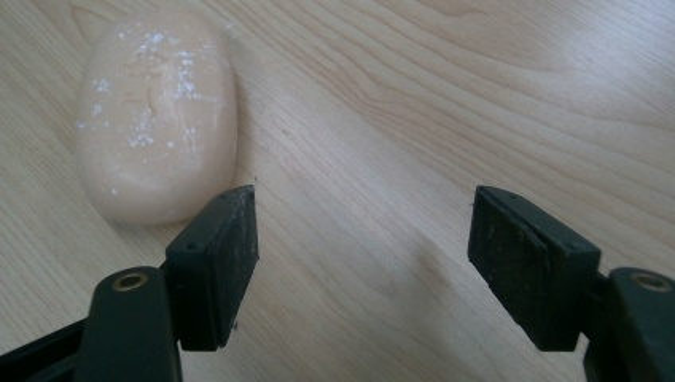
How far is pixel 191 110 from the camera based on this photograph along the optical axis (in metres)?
0.118

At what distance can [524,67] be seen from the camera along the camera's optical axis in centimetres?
15.6

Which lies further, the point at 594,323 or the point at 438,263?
the point at 438,263

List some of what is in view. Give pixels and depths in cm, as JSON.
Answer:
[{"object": "pale pink oval soap bar", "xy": [153, 112], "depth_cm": 11.6}]

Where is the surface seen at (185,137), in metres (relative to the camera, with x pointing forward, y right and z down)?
(0.115, -0.050, -0.018)

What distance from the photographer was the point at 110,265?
0.414 feet

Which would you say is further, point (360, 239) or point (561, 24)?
point (561, 24)

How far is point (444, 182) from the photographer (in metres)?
0.137

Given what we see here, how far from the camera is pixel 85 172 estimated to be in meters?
0.114

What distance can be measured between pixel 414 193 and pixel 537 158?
0.175 ft

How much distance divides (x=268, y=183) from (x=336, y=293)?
5.0cm

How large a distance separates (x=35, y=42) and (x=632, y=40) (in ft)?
0.919

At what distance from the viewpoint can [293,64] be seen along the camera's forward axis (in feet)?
0.513

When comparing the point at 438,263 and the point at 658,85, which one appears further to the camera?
the point at 658,85

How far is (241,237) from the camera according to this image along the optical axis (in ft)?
0.282

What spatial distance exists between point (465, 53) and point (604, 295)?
4.93 inches

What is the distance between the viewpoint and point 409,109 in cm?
14.8

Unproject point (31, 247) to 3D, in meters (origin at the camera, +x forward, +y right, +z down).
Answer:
(0.129, -0.115, 0.021)
